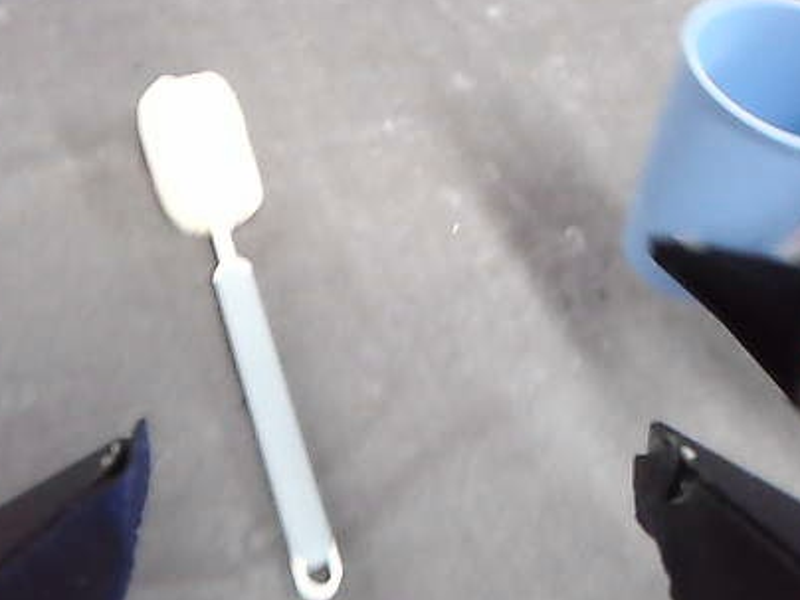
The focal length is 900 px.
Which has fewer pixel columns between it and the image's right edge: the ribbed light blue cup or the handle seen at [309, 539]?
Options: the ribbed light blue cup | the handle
the ribbed light blue cup
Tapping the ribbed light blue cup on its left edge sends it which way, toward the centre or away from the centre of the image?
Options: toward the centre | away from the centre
away from the centre
